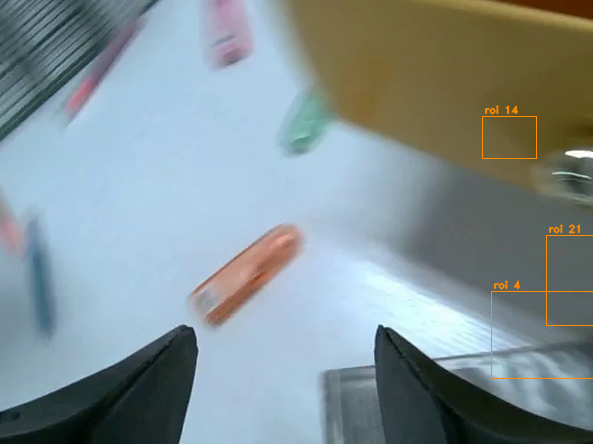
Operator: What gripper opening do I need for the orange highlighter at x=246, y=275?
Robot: 2.8 cm.
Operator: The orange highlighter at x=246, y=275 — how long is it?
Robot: 8.6 cm.
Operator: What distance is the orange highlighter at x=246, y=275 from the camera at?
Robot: 30.0 cm.
